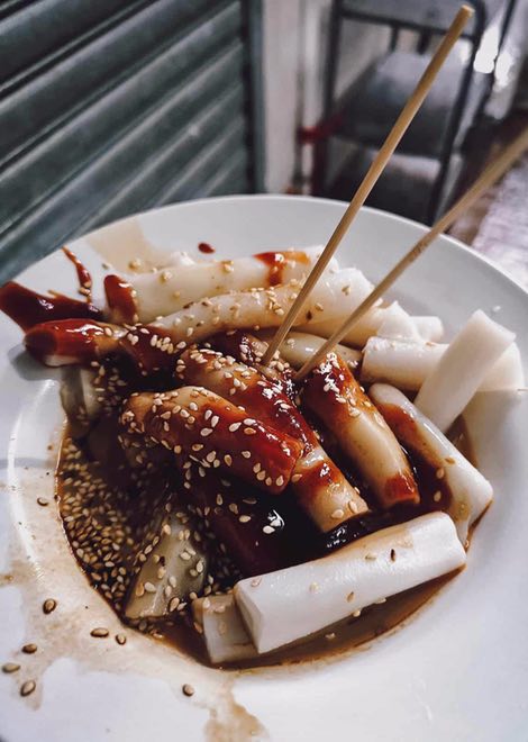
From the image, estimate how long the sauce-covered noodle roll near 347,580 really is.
Probably 2.4 in.
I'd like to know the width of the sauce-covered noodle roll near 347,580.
The sauce-covered noodle roll near 347,580: about 0.6 in.
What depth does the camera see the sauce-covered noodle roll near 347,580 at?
Roughly 9.2 in from the viewpoint.
